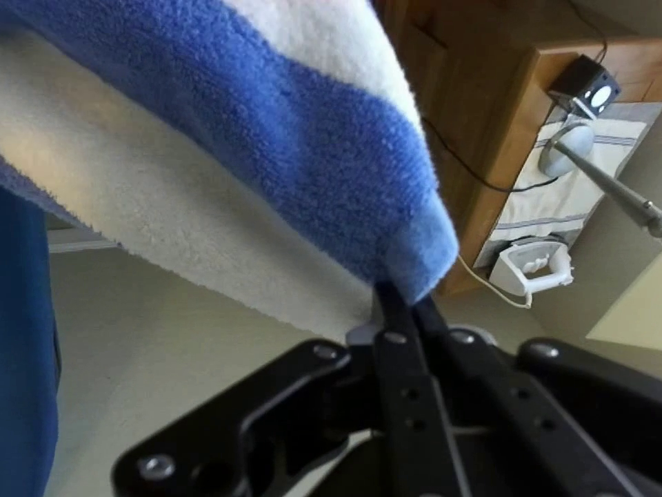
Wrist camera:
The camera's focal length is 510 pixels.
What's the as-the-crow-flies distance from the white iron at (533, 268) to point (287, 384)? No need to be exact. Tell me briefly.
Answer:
approx 1.23 m
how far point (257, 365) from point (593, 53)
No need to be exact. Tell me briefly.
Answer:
Somewhere around 0.98 m.
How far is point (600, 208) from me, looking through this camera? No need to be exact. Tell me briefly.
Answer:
The camera is 1.27 m from point (600, 208).
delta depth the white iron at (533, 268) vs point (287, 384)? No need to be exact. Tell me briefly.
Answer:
It's 1.12 m deeper.
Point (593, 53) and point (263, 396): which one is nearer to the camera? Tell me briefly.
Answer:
Point (263, 396) is in front.
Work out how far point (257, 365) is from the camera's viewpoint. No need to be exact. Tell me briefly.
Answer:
Maybe 1.23 m.
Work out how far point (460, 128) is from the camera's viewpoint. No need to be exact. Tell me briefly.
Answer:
It's 1.17 m away.
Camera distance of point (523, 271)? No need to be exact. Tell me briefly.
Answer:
About 1.22 m from the camera.
